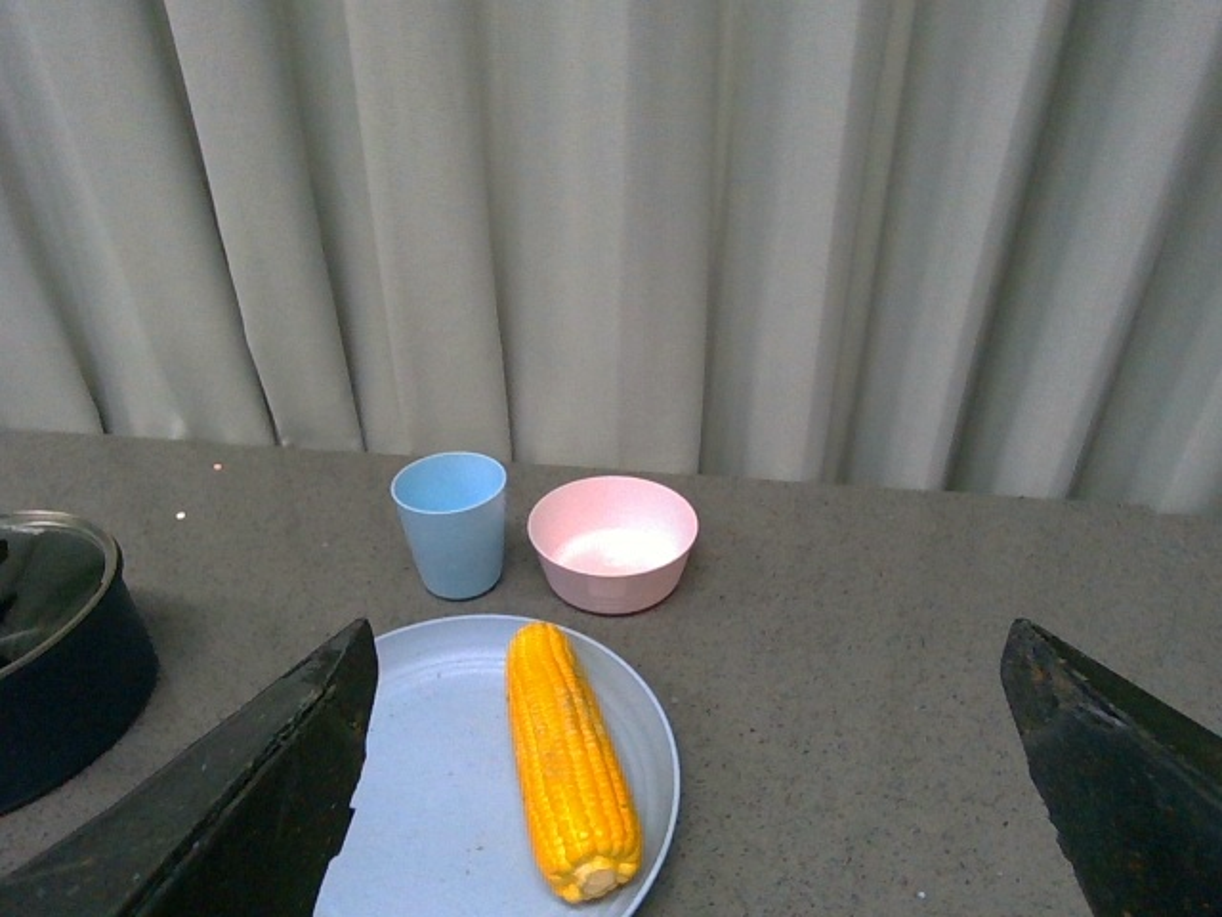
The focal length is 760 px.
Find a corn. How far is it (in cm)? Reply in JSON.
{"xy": [583, 822], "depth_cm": 33.4}
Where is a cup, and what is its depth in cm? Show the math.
Position in the image: (447, 495)
Edges: (438, 452), (484, 590)
Apparent size = sqrt((484 - 438)**2 + (590 - 452)**2) = 145 px
Real size ~ 10.3 cm
Depth = focal length * real size / apparent size = 760 * 10.3 / 145 = 54.0 cm
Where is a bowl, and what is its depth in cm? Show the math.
Position in the image: (613, 535)
Edges: (533, 545), (692, 545)
Apparent size = 692 - 533 = 159 px
Real size ~ 11.3 cm
Depth = focal length * real size / apparent size = 760 * 11.3 / 159 = 54.0 cm
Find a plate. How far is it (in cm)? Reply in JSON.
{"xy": [434, 845], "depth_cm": 37.4}
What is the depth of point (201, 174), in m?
0.610
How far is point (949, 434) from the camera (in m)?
0.651
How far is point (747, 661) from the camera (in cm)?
48.4
